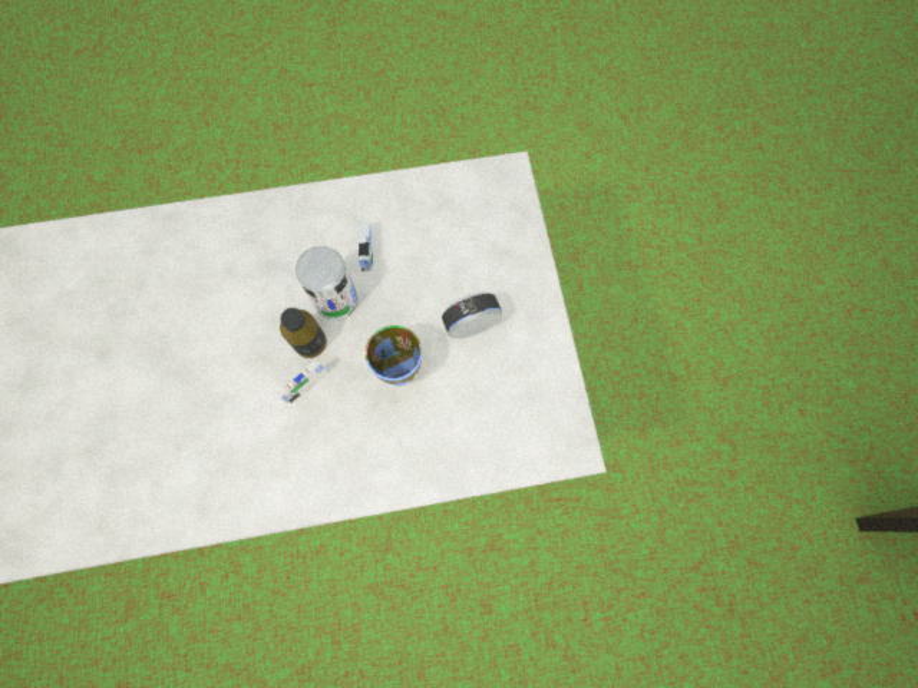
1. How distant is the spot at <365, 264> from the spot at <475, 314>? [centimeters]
20.1 cm
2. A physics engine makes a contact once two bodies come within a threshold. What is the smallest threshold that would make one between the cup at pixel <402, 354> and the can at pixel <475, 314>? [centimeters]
4.8 cm
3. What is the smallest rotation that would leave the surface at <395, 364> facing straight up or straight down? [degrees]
0°
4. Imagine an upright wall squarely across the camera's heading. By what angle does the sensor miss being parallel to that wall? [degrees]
73°
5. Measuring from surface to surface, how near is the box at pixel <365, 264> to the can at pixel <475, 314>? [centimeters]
13.9 cm
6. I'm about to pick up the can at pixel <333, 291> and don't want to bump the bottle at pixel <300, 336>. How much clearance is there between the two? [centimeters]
1.8 cm
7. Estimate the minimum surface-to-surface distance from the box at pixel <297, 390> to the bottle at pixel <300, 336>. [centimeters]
2.1 cm
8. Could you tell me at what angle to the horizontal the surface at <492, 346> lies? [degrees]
0°
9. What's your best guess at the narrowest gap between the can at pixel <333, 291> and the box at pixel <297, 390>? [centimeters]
7.5 cm
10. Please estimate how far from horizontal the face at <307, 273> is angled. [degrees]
1°
